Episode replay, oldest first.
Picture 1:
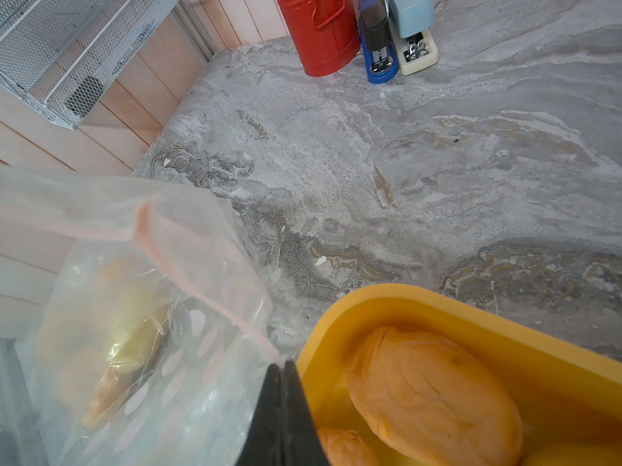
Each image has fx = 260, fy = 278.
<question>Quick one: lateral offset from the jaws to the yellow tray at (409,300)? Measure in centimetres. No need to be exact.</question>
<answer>7 centimeters right, more or less.</answer>
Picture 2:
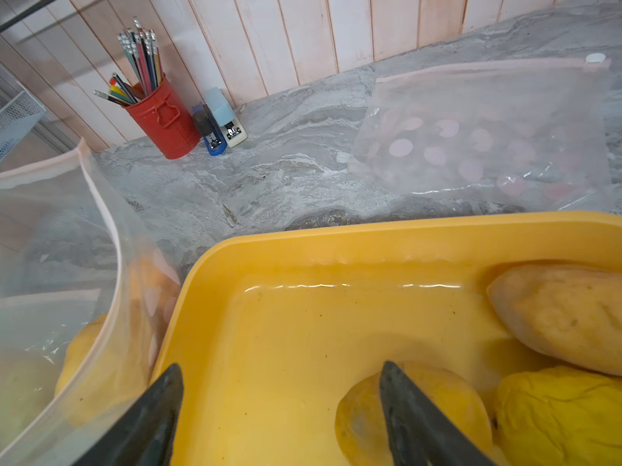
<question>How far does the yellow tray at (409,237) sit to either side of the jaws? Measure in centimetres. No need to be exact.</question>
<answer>Something like 10 centimeters right.</answer>
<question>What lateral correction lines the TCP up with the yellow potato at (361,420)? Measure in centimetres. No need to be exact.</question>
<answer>That's 5 centimeters right.</answer>
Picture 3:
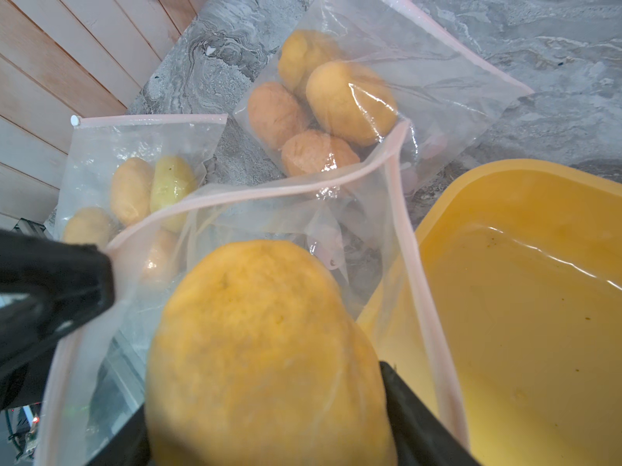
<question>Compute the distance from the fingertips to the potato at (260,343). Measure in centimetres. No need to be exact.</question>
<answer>The gap is 4 centimeters.</answer>
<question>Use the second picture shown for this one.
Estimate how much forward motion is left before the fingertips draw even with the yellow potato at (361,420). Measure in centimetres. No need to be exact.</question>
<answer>4 centimeters forward.</answer>
